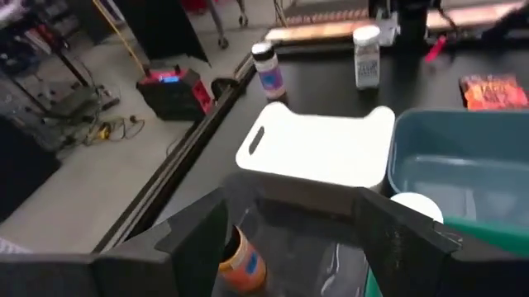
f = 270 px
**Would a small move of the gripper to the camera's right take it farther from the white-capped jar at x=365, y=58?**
No.

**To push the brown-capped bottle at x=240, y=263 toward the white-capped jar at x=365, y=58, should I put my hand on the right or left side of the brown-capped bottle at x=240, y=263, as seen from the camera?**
Left.

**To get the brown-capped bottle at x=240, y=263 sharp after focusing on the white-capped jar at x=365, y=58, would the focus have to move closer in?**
Yes.

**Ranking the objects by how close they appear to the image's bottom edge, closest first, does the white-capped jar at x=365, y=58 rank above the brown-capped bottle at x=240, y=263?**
No.

